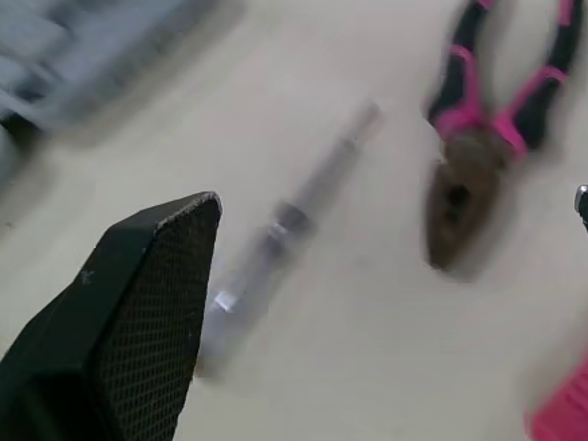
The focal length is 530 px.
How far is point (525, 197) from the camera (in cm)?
20.0
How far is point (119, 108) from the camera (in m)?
0.25
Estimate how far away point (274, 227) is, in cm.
20.6
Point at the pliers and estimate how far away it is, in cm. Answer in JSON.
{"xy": [482, 144], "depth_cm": 20.1}
